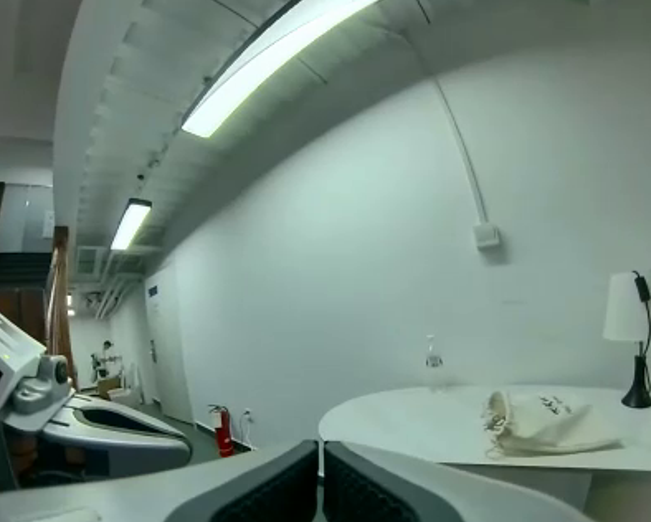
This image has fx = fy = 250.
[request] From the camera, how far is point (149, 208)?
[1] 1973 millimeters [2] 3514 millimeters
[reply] [1] 1973 millimeters
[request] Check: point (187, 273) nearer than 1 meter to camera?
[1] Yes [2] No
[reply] [2] No
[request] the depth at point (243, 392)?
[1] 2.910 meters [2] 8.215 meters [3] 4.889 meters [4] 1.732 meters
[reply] [4] 1.732 meters
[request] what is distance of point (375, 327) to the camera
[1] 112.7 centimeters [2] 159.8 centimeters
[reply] [1] 112.7 centimeters
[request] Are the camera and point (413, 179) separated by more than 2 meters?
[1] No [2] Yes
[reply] [1] No
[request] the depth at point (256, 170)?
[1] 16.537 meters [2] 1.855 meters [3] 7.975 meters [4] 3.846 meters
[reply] [2] 1.855 meters
